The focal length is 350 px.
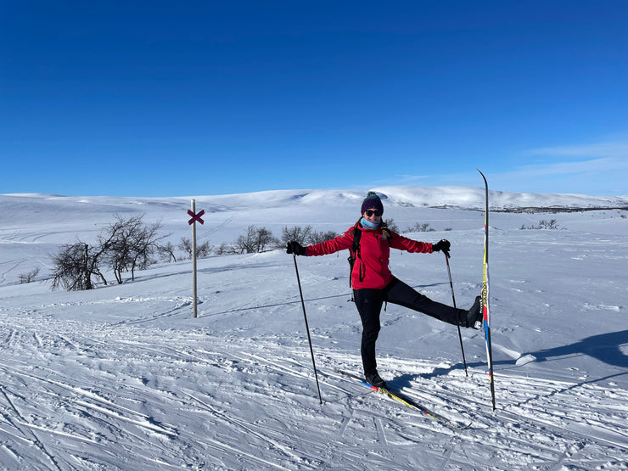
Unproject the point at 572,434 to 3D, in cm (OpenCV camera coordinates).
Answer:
(205, 158, 281)

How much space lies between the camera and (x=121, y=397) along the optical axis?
3.70 m

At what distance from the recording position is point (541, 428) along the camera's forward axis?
2.92m

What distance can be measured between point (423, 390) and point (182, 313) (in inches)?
258

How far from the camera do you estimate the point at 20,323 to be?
26.6 feet

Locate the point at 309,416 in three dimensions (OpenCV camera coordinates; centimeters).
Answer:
(-4, 169, 331)

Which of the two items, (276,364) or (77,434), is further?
(276,364)

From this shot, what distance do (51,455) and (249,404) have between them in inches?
63.2

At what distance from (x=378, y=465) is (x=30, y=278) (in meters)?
33.5

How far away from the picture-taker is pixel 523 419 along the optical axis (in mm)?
3066

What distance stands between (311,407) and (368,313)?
107 cm

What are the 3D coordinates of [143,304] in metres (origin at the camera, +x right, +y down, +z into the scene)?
(-4.77, 1.93, 9.93)

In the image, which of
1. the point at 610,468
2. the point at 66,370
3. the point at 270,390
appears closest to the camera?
the point at 610,468

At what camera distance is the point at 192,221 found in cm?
796

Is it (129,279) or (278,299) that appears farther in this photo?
(129,279)

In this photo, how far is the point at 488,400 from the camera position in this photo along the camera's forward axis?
3.44 metres

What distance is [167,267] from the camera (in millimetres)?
22578

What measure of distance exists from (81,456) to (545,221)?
4504cm

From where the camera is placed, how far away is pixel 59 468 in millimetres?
2578

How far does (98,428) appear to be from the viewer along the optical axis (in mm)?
3092

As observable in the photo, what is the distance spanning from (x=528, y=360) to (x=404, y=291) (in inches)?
77.8

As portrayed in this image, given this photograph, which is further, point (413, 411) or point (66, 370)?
point (66, 370)

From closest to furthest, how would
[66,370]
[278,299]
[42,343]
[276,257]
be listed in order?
[66,370]
[42,343]
[278,299]
[276,257]
